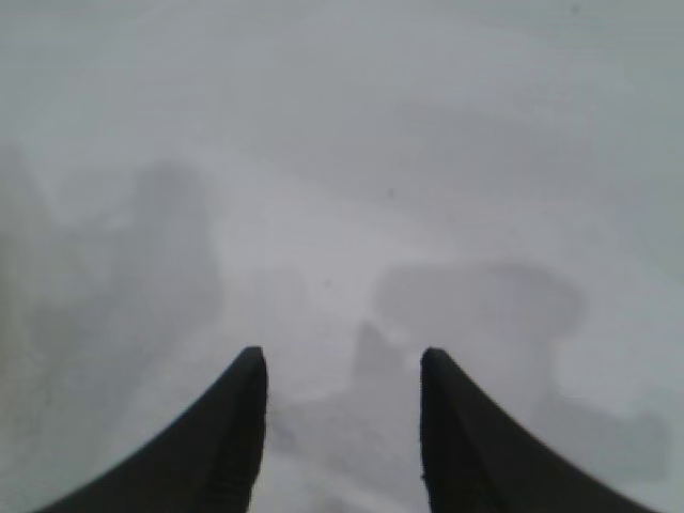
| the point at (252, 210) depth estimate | 27 cm |
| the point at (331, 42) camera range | 29 cm |
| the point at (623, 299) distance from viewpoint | 22 cm |
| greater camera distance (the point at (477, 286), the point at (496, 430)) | the point at (477, 286) |
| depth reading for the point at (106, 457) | 26 cm |
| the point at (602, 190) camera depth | 24 cm |
